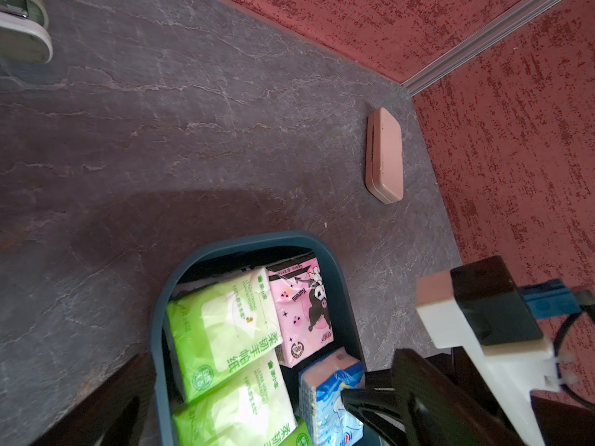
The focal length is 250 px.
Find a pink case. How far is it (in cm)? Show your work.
Pixel: (385, 149)
Edge pixels: (382, 107), (384, 203)
Apparent span = sqrt((384 - 382)^2 + (203 - 107)^2) = 96 px
Physical span: about 16.6 cm
Distance = focal length * physical span / apparent span = 250 * 16.6 / 96 = 43.2 cm
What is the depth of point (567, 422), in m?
0.14
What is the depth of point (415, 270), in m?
0.45
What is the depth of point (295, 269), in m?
0.21
